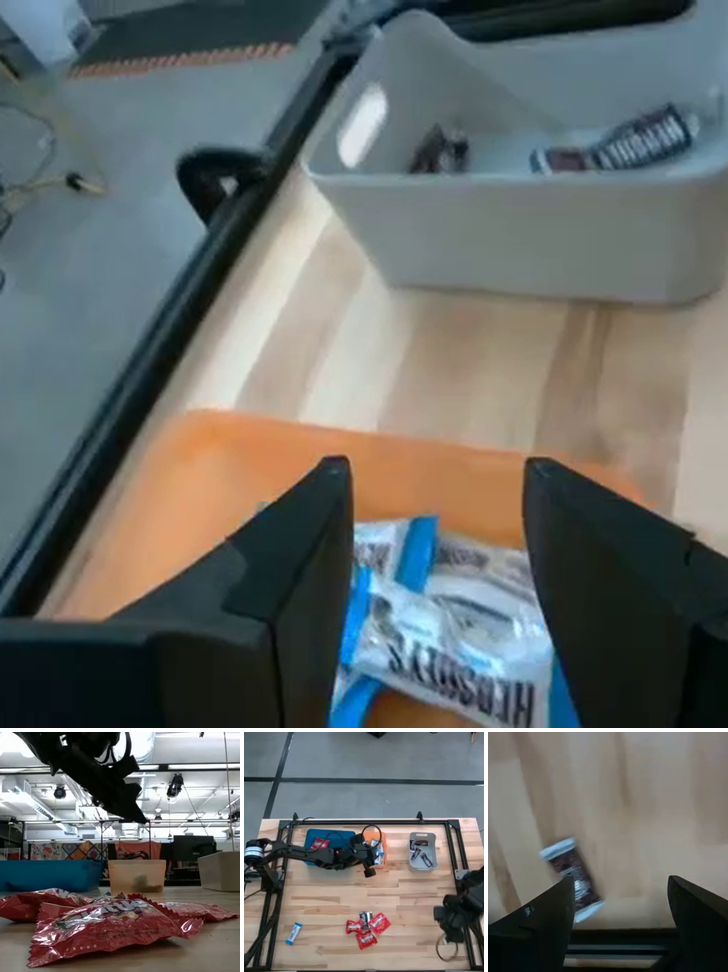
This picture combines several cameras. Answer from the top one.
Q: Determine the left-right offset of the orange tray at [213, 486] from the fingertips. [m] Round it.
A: 0.08 m left
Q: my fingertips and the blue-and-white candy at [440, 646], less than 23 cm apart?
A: yes
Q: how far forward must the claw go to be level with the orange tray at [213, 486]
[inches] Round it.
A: about 6 in
